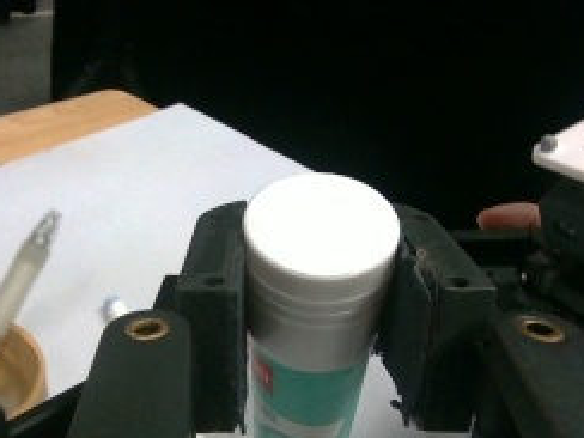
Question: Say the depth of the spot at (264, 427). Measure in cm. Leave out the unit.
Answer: 13.0

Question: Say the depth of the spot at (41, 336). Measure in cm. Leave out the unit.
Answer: 29.8

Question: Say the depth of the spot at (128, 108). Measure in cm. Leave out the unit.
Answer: 60.7

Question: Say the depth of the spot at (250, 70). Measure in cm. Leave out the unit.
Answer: 123.0

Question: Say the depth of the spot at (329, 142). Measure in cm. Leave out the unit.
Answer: 116.4

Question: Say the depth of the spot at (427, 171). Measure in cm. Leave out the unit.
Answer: 106.5

